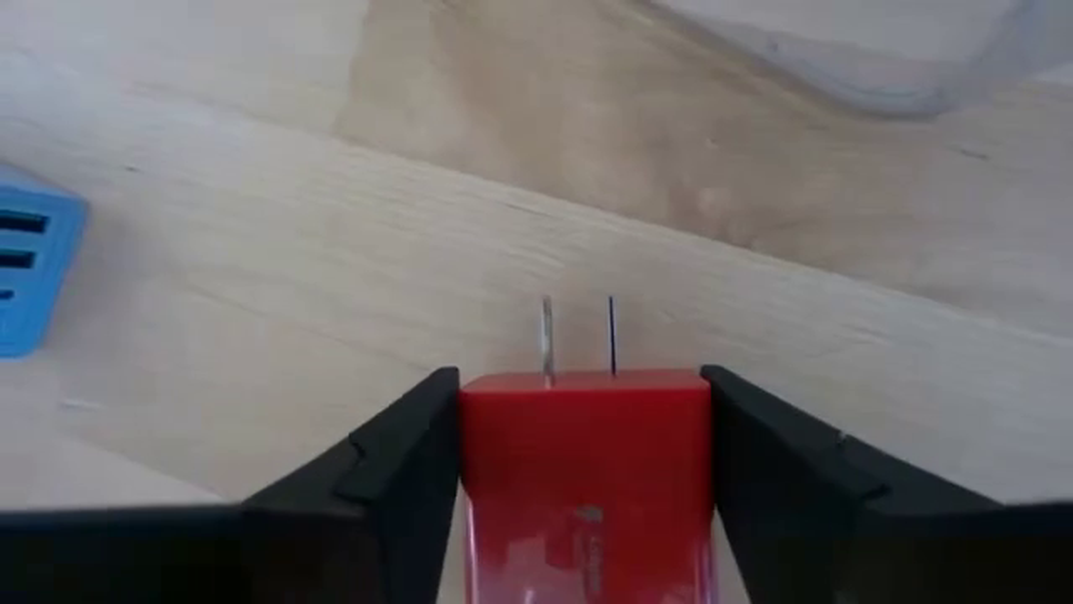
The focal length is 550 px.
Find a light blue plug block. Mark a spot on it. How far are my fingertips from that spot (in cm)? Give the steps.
Where the fingertips would meet: pixel (587, 391), depth: about 10.9 cm
Light blue plug block: pixel (42, 212), depth: about 13.3 cm
Forward = object depth - fingertip depth = 13.3 - 10.9 = 2.4 cm
Right of the fingertips: about -13.1 cm
Down from the fingertips: about -4.0 cm
Distance = sqrt(forward^2 + right^2 + down^2) = sqrt(2.4^2 + (-13.1)^2 + (-4.0)^2) = 13.9 cm
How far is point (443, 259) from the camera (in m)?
0.13
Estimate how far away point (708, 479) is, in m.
0.09
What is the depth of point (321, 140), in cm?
13.6
